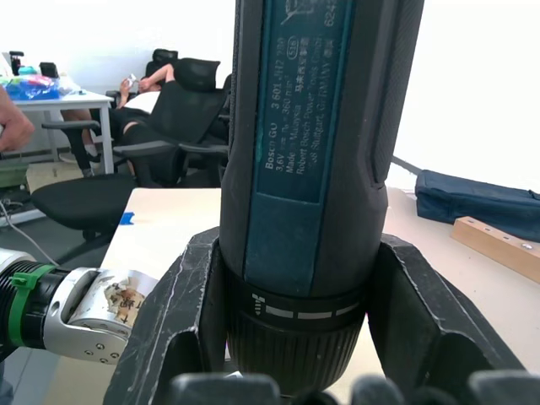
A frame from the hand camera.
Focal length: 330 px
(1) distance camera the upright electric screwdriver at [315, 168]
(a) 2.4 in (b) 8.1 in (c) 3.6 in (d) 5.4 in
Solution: (a)
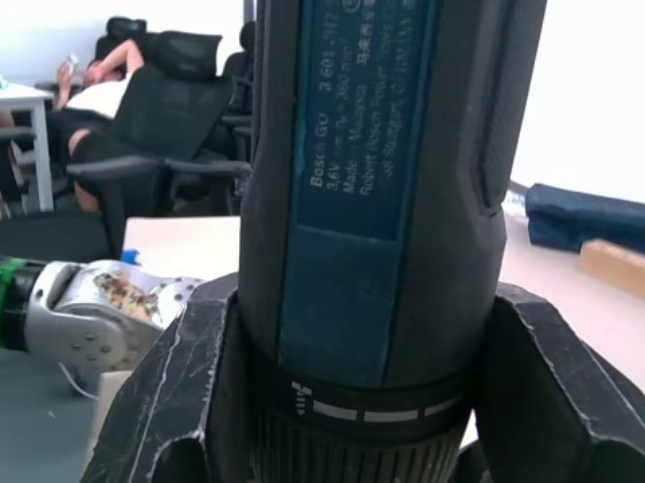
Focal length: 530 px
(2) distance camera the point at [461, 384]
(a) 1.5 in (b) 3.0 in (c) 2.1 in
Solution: (b)
